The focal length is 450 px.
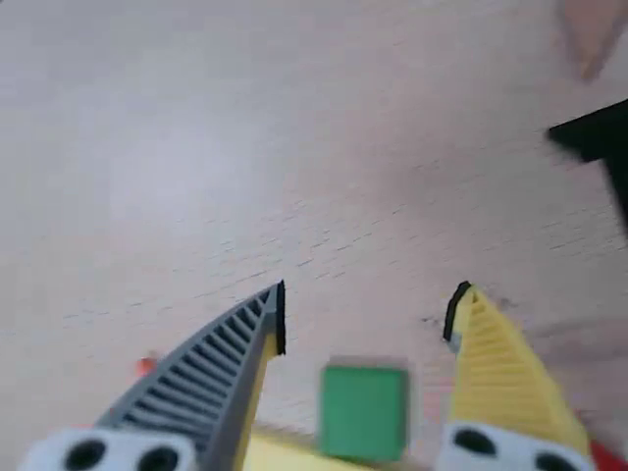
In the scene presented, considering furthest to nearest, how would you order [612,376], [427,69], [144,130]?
[144,130], [427,69], [612,376]

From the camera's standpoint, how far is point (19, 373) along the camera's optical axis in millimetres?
237

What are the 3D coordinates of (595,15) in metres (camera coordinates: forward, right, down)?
(0.178, 0.117, -0.086)

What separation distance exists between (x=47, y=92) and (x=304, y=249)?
0.17m

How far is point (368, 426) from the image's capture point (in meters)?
0.18

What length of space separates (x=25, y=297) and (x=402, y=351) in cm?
19.8

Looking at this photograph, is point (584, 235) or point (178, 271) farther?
point (178, 271)

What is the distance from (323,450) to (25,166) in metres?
0.21

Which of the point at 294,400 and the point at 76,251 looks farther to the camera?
the point at 76,251

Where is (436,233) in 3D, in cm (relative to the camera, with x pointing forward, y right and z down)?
(18.8, 5.6, 0.1)

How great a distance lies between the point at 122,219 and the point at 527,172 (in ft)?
0.62

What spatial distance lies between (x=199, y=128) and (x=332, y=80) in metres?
0.07

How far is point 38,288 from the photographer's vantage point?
238 mm

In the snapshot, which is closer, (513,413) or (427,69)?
(513,413)

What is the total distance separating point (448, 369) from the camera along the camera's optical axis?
0.18 metres

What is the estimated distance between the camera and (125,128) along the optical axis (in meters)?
0.23

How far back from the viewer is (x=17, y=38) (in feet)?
0.83

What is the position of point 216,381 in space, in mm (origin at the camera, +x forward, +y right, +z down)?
(87, -17, 29)

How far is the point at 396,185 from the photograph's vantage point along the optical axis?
0.20m

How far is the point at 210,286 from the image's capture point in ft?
0.71

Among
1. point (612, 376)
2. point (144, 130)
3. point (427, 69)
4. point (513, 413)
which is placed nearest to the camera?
point (513, 413)

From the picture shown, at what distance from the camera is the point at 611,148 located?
0.17 meters

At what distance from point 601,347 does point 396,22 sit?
159 mm
